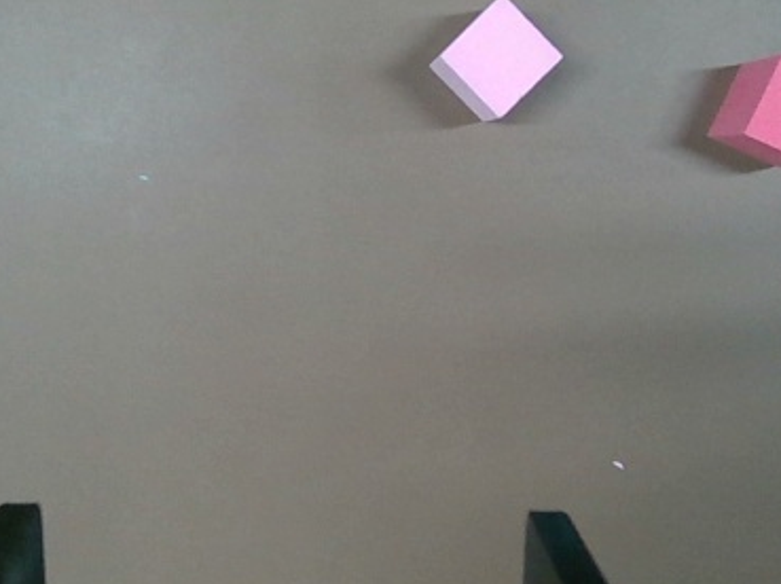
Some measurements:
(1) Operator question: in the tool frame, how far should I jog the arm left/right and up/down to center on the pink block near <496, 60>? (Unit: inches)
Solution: 4.6 in right; 5.9 in up.
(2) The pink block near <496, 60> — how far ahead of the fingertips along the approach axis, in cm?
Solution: Around 40.4 cm.
